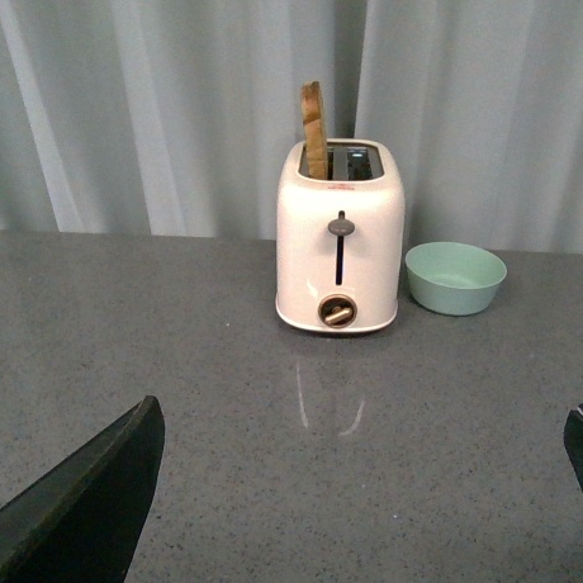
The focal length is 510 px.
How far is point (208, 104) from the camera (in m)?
0.686
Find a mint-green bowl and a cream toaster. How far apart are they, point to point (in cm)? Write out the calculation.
Mint-green bowl: at (455, 275), depth ≈ 66.7 cm
Cream toaster: at (339, 222), depth ≈ 45.4 cm
Difference across the image ≈ 16.7 cm
Depth difference = 66.7 − 45.4 = 21.3 cm
Total distance = √(difference across the image² + depth difference²) = √(16.7² + 21.3²) = 27.1 cm
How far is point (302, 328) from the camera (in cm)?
56.7
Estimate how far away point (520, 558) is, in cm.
33.6
